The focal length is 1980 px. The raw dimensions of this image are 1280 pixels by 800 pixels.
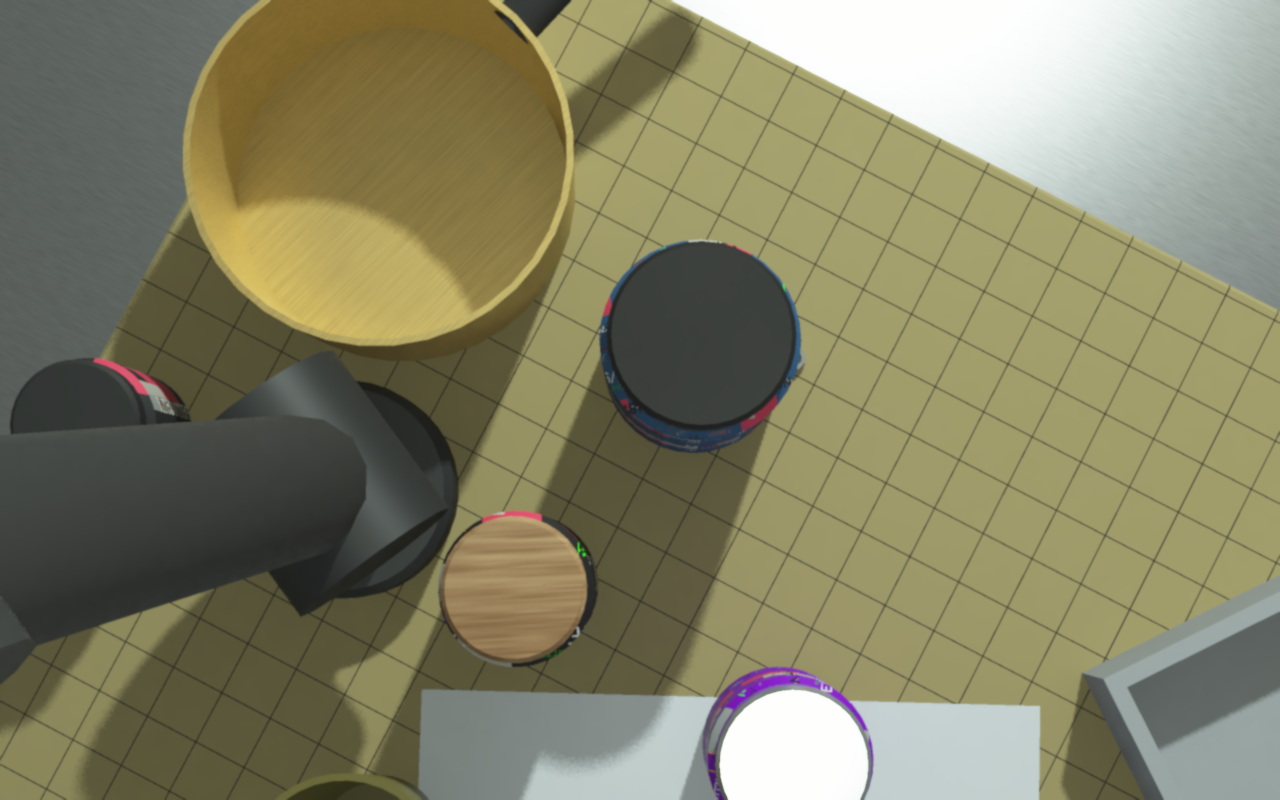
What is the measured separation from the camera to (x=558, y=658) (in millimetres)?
939

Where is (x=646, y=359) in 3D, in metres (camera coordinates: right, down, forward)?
(0.003, -0.017, 0.818)

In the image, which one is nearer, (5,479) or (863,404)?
(5,479)

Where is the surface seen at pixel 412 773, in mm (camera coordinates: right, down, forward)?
(-107, 176, 935)

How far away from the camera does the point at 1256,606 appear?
0.90 m

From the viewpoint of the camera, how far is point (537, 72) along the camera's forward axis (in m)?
0.91

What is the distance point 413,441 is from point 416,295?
0.08 meters

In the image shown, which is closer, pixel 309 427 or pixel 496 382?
pixel 309 427

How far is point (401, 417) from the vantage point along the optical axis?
0.91m

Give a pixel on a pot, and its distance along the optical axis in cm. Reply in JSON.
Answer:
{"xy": [384, 168], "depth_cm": 95.3}

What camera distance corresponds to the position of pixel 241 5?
1831mm

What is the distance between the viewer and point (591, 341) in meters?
0.95

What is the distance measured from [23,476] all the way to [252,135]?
0.48m

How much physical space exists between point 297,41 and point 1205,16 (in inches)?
45.04

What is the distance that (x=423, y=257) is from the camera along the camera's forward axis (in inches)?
37.38

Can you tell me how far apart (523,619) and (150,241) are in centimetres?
108.8

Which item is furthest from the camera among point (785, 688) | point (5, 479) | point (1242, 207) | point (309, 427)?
point (1242, 207)

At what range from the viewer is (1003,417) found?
3.108 feet
